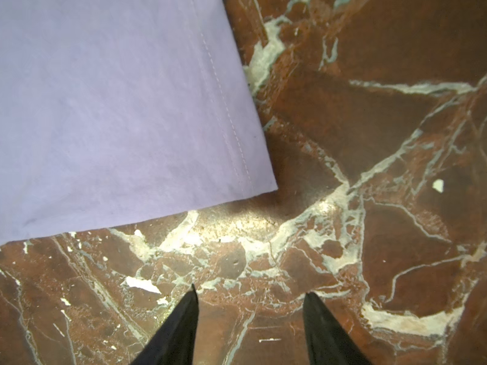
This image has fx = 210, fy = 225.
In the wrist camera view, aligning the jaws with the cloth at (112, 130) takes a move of 7.8 cm to the left and 5.9 cm up.
